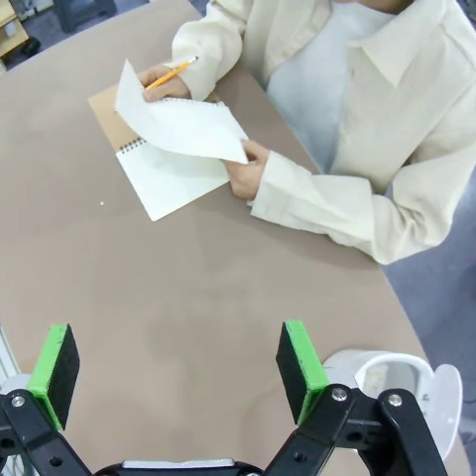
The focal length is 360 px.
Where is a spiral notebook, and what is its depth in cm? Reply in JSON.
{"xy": [170, 139], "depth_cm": 47.6}
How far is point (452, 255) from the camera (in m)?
1.441
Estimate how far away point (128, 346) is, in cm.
51.7
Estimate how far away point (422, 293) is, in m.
1.401
